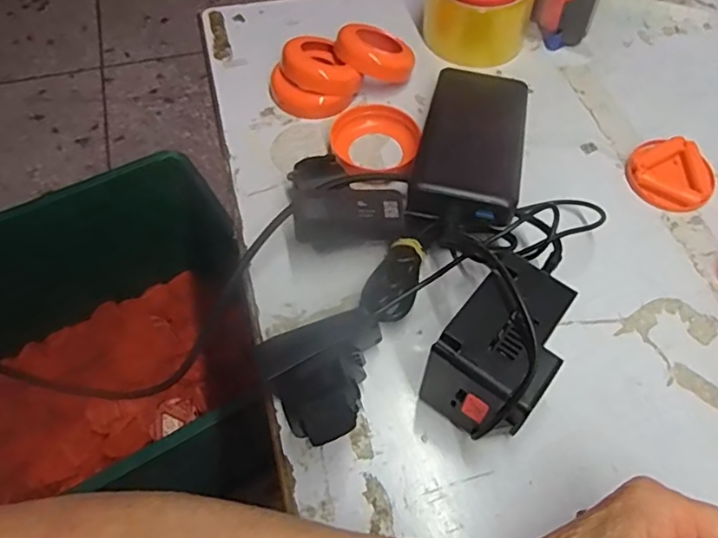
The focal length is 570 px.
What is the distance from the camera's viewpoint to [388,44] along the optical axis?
47.1cm

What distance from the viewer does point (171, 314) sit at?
1186mm

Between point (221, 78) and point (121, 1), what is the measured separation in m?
1.772

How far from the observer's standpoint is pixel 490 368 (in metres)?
0.265

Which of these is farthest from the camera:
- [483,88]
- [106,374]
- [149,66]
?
[149,66]

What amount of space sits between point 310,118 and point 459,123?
0.408ft

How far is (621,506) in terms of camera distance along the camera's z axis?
0.227 m

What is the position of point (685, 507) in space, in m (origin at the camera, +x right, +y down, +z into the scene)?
(0.135, 0.099, 0.225)

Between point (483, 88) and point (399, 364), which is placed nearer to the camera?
point (399, 364)

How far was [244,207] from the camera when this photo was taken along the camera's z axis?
41.5 cm

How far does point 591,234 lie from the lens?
39.3 cm

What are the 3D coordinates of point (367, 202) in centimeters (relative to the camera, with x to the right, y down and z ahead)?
(0.6, -4.1, 35.5)

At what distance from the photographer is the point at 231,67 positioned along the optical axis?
0.496 m

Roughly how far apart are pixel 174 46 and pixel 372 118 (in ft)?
5.294

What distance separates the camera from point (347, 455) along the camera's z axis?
318 millimetres

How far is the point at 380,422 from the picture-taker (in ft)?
1.071

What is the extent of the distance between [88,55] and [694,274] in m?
1.926

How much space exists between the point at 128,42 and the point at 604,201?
183.1 centimetres

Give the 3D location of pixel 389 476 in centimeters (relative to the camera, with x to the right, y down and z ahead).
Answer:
(1.7, 11.4, 31.1)

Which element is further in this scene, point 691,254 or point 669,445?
point 691,254

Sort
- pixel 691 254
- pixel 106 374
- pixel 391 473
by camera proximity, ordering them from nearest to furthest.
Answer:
1. pixel 391 473
2. pixel 691 254
3. pixel 106 374

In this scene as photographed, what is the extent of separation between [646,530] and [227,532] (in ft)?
0.582

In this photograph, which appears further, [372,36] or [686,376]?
[372,36]
